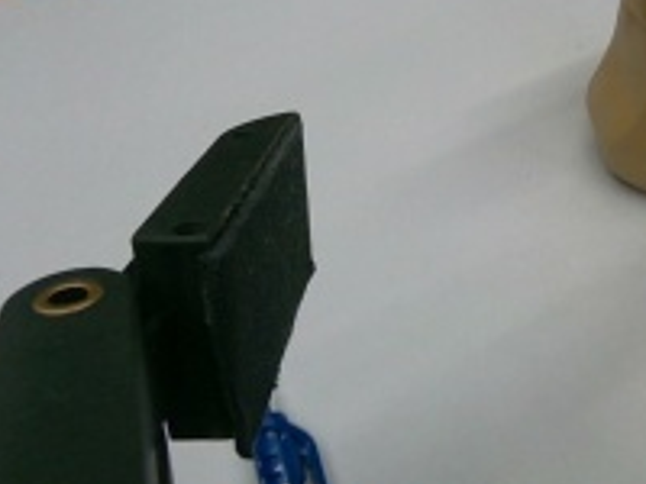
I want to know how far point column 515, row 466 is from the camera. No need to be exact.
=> Roughly 0.17 m.
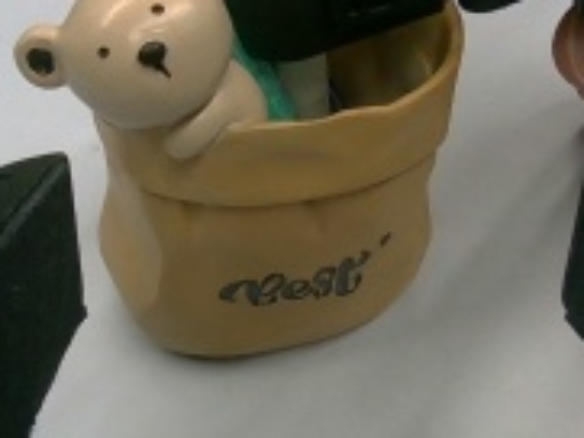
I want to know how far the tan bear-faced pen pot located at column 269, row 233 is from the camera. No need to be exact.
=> Roughly 0.14 m.
